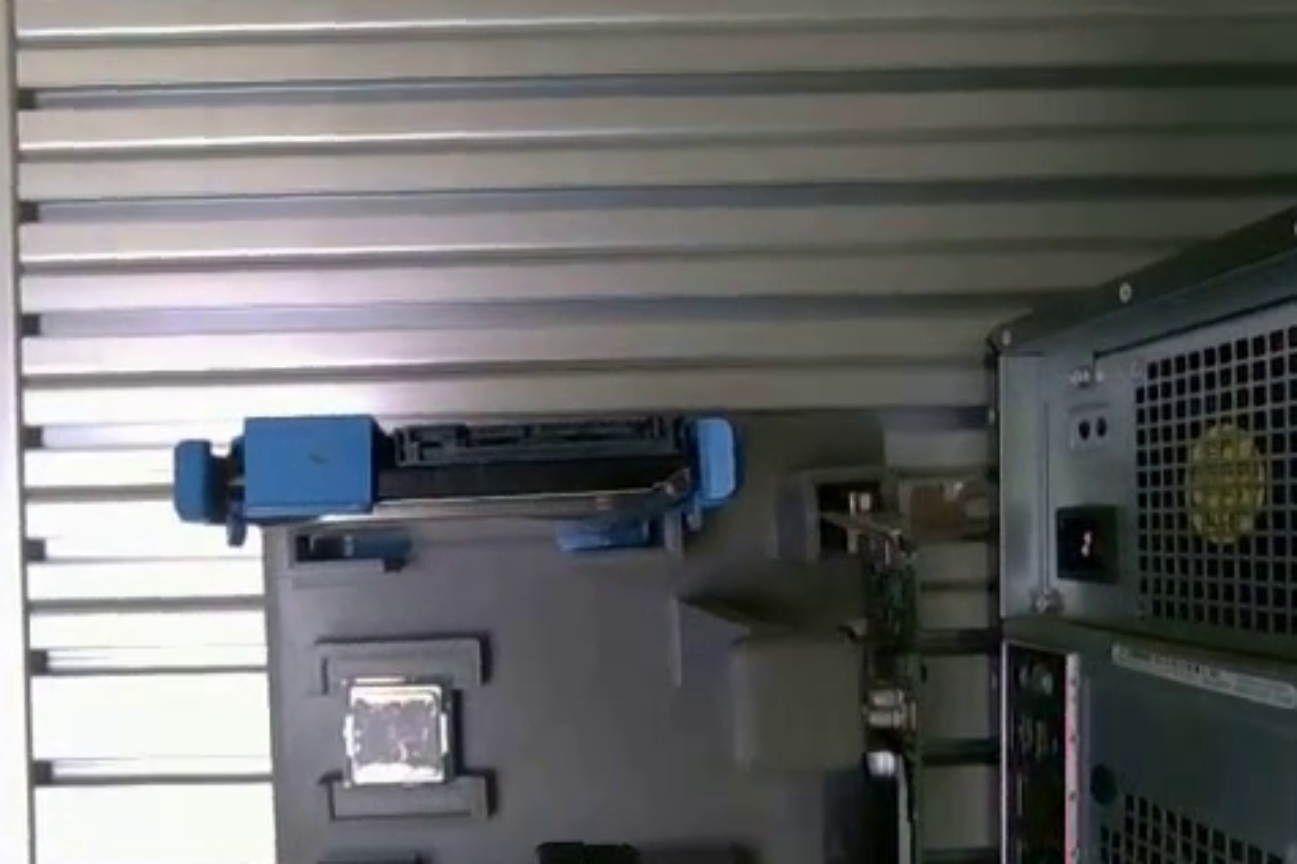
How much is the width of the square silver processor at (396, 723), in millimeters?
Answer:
36 mm
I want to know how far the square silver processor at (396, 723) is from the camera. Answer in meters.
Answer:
0.361 m
